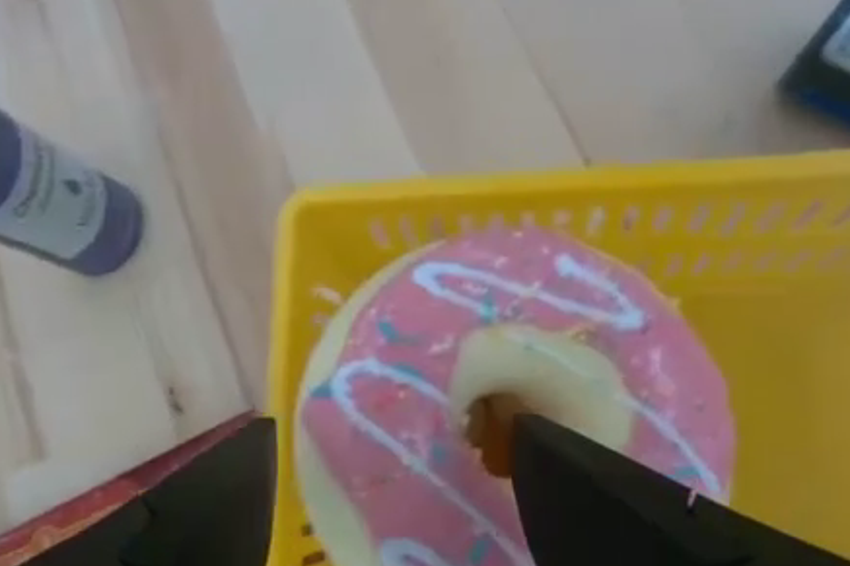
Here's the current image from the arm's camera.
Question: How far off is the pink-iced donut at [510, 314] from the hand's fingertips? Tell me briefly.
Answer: Approximately 0.031 m.

